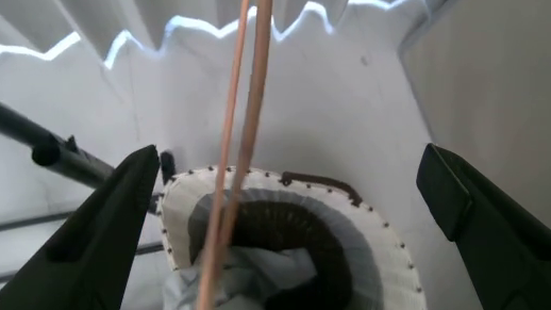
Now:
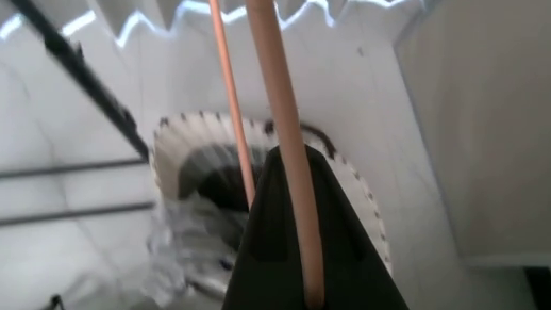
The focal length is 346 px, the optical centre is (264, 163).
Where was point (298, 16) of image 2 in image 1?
[295, 26]
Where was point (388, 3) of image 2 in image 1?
[389, 5]
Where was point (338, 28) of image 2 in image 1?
[338, 35]
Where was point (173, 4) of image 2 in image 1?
[162, 23]
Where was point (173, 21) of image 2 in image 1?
[163, 40]
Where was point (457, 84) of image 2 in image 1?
[472, 93]
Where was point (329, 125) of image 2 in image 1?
[337, 141]
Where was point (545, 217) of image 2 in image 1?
out of view
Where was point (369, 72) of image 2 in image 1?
[375, 81]
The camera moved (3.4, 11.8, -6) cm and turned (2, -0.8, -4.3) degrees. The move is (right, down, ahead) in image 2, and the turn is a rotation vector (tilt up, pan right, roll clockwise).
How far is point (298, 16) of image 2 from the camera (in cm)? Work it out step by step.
In image 1: (295, 26)
Lens distortion: small
Without the rotation = (295, 26) rotated by (-2, 0.8, 4.3) degrees = (309, 42)
Parallax in y = 42 - 16 = 26 px
Pixels from centre = 42 - 163 = -121 px
Depth = (focal length * move down - pixels from centre * move ahead) / parallax = (346 * 11.8 - (-121) * (-6)) / 26 = (4082.8 - 726) / 26 = 3356.8 / 26 = 129.1 cm
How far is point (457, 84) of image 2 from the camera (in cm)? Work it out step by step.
In image 1: (472, 93)
Lens distortion: small
Without the rotation = (472, 93) rotated by (-2, 0.8, 4.3) degrees = (482, 121)
Parallax in y = 121 - 84 = 37 px
Pixels from centre = 121 - 163 = -42 px
Depth = (focal length * move down - pixels from centre * move ahead) / parallax = (346 * 11.8 - (-42) * (-6)) / 37 = (4082.8 - 252) / 37 = 3830.8 / 37 = 103.5 cm
